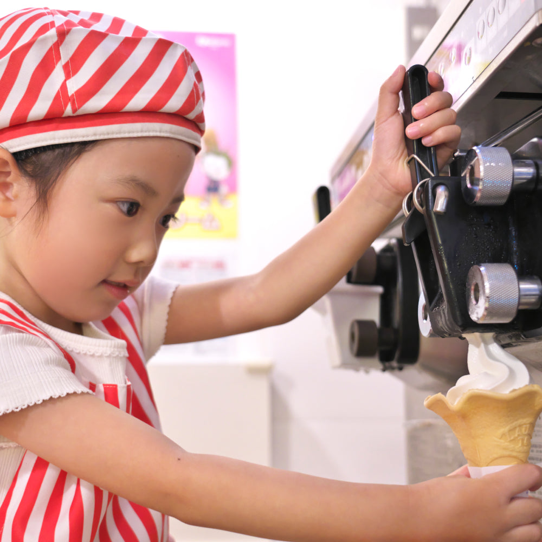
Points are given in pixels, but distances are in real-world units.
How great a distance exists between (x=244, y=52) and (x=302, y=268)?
1472mm

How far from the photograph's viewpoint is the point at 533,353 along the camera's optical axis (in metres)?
0.41

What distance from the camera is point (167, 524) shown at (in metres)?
0.68

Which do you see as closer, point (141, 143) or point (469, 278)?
point (469, 278)

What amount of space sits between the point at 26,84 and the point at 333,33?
1577 millimetres

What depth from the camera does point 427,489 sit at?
1.33 feet

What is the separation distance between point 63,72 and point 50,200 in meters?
0.12

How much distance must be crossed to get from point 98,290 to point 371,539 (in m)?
0.36

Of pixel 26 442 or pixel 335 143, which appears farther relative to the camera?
pixel 335 143

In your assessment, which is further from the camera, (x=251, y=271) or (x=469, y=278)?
(x=251, y=271)

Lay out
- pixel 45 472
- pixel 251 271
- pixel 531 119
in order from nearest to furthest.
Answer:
pixel 531 119 → pixel 45 472 → pixel 251 271

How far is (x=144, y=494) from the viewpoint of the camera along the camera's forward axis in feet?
1.44

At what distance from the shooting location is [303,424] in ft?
5.80

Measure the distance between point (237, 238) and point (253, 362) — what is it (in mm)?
437

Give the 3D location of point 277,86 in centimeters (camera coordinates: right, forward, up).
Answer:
(2, 190, 63)

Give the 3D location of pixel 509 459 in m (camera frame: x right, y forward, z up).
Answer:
(0.17, 0.39, -0.13)

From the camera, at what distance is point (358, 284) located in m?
0.76

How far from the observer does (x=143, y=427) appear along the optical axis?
46cm

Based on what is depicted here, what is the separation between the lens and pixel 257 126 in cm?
190

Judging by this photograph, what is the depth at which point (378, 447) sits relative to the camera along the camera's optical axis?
1.78 m

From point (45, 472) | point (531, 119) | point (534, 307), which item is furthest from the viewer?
point (45, 472)

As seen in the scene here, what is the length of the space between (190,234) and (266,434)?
70 cm

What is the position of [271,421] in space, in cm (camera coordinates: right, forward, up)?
(0, 176, -48)
